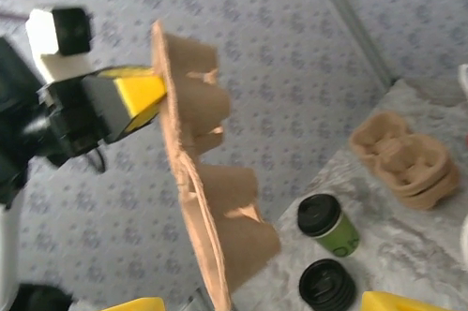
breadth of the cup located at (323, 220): 7 cm
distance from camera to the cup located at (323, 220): 62 cm
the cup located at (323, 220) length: 13 cm
